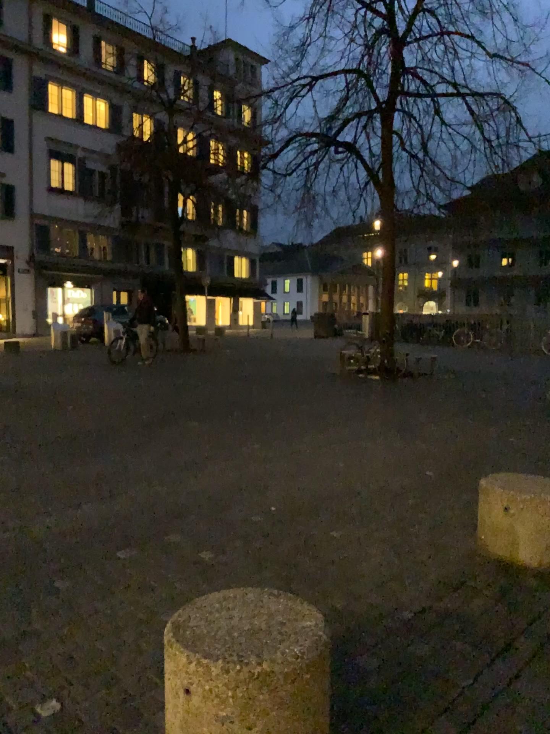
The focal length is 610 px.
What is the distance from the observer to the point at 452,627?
2666 millimetres

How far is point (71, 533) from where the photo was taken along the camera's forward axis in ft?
11.9

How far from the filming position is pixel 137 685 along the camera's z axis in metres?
2.18

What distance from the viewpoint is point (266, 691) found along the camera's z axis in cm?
164

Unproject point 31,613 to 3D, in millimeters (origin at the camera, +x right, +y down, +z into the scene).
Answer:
(-1059, 1112, 2666)

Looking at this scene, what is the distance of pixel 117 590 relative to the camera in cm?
292

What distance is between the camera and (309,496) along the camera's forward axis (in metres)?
4.55

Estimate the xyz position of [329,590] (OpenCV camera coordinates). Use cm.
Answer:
(27, 114, 301)

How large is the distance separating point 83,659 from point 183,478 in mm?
2604

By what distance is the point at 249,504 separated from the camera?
170 inches

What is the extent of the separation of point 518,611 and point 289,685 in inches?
63.7

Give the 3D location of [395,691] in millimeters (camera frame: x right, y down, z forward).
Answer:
(440, 1200, 2207)

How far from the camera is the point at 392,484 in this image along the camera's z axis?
4.86 m

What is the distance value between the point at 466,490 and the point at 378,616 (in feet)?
7.29

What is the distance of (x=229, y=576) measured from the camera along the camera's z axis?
311 cm
